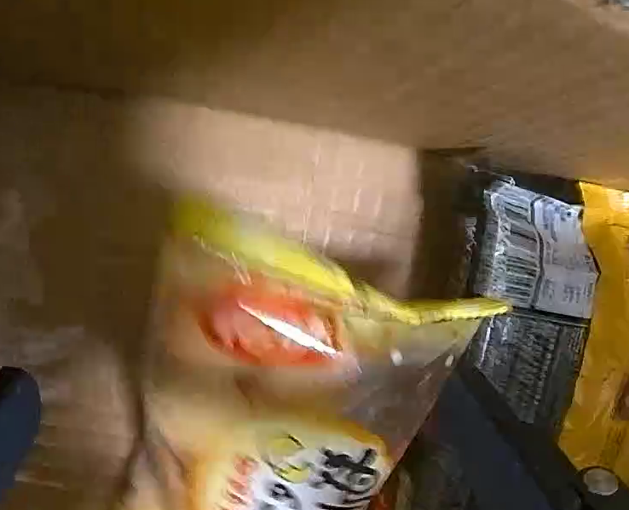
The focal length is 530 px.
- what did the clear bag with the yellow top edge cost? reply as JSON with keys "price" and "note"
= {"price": null, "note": "can't tell the price from the photo"}
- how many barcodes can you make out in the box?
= I can make out one barcode.
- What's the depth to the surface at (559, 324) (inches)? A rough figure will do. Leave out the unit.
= 6
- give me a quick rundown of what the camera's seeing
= The view is into a cardboard box with several packets in it. A clear bag with a yellow top edge and a red-orange patch is in front, slightly blurred, and a dark packet and a yellow one sit at the right. Dark parts, probably the gripper's, show at the left edge and lower right.
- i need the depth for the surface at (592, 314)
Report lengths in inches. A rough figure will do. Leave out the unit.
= 6
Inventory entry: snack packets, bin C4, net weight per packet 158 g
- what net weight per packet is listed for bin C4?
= The listed net weight is 158 g per packet.
